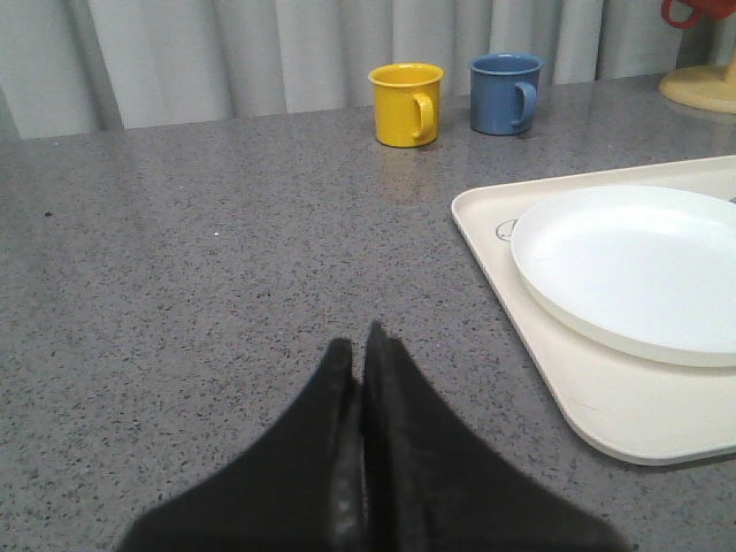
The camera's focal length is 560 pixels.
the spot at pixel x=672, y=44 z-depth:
72.2 cm
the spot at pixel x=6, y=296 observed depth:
39.9 cm
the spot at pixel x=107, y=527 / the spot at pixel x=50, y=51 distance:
55.4 cm
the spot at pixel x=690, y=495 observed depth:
24.3 cm
